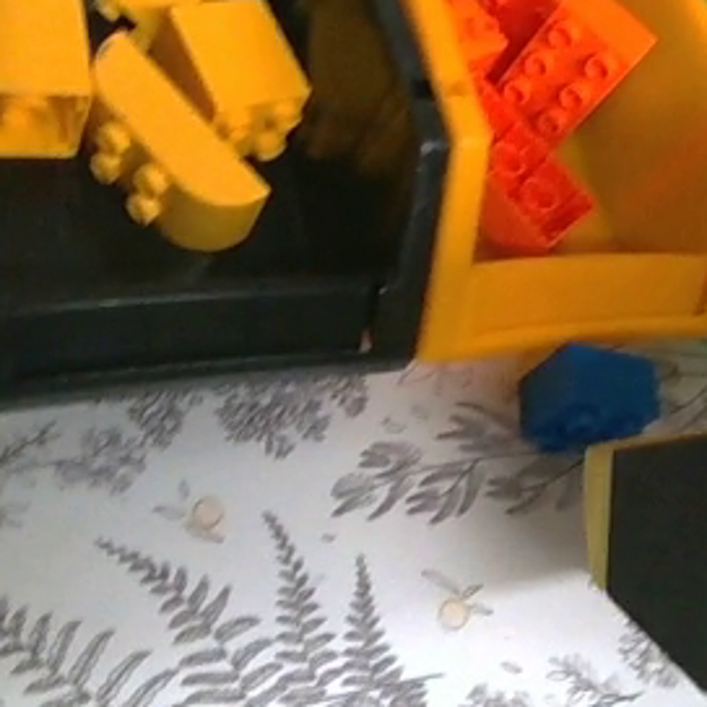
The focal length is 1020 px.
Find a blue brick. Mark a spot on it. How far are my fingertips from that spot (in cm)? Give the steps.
Where the fingertips would meet: pixel (449, 577), depth ~ 9.4 cm
Blue brick: pixel (586, 398), depth ~ 29.6 cm
Ahead = object depth - fingertip depth = 29.6 - 9.4 = 20.2 cm
Right of the fingertips ~ 4.4 cm
Down from the fingertips ~ 2.2 cm
Distance = sqrt(ahead**2 + right**2 + down**2) = sqrt(20.2**2 + 4.4**2 + 2.2**2) = 20.8 cm
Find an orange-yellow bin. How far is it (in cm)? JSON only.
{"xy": [677, 154], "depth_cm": 34.6}
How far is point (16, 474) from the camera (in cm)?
24.9
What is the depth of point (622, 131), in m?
0.370
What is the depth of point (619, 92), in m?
0.371
